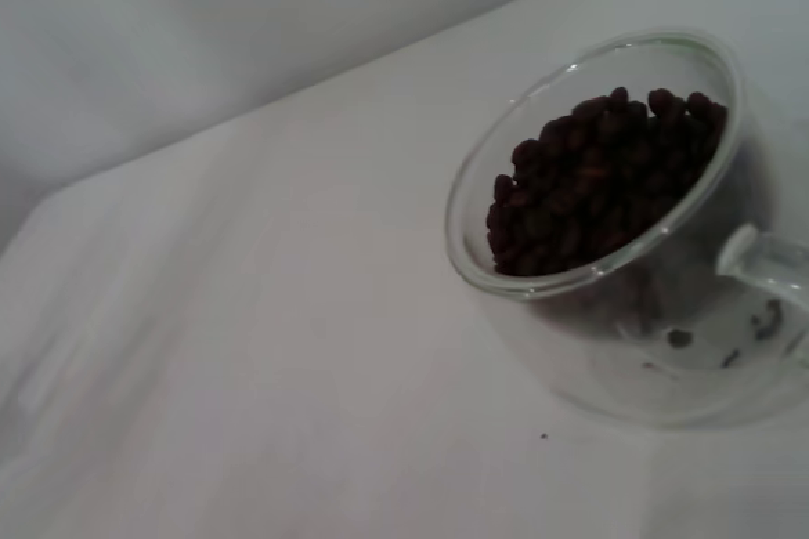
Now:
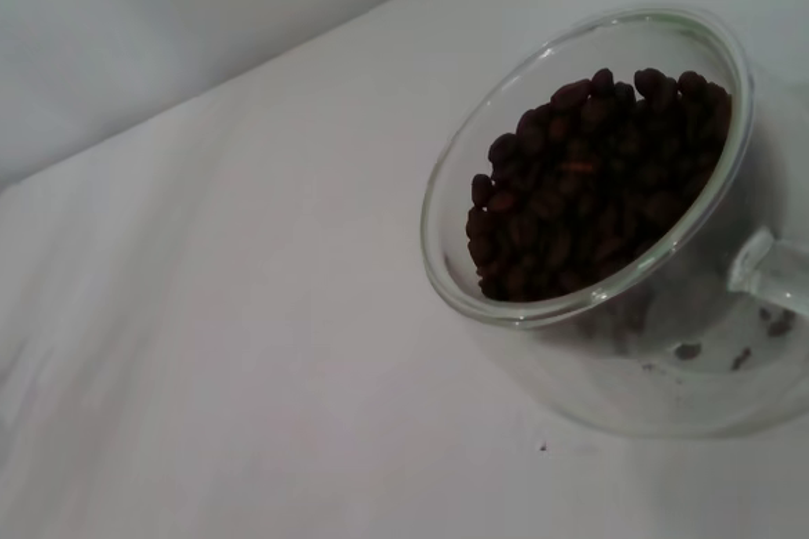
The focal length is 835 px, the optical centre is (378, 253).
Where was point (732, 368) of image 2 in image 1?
[722, 364]
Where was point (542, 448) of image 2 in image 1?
[544, 435]
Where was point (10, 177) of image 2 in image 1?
[51, 185]
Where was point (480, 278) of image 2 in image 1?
[495, 263]
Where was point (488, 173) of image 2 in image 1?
[510, 174]
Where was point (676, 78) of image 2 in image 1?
[685, 98]
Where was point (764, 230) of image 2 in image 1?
[752, 224]
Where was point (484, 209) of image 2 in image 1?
[504, 205]
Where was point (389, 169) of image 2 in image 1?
[416, 187]
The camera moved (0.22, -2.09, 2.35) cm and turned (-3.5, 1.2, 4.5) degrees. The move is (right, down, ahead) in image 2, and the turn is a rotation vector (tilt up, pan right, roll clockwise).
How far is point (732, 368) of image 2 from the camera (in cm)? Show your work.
In image 1: (722, 364)
Lens distortion: small
With the camera's turn undone = (722, 364) rotated by (3.5, -1.2, -4.5) degrees = (706, 286)
Shift in y = 286 - 368 = -82 px
Pixels from centre = 286 - 253 = 33 px
Depth = (focal length * move down - pixels from centre * move ahead) / shift = (835 * (-2.09) - 33 * 2.35) / (-82) = (-1745.15 - 77.55) / (-82) = -1822.7 / (-82) = 22.2 cm
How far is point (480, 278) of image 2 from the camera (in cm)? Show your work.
In image 1: (495, 263)
Lens distortion: small
With the camera's turn undone = (495, 263) rotated by (3.5, -1.2, -4.5) degrees = (476, 204)
Shift in y = 204 - 278 = -74 px
Pixels from centre = 204 - 253 = -49 px
Depth = (focal length * move down - pixels from centre * move ahead) / shift = (835 * (-2.09) - (-49) * 2.35) / (-74) = (-1745.15 - (-115.15)) / (-74) = -1630 / (-74) = 22.0 cm
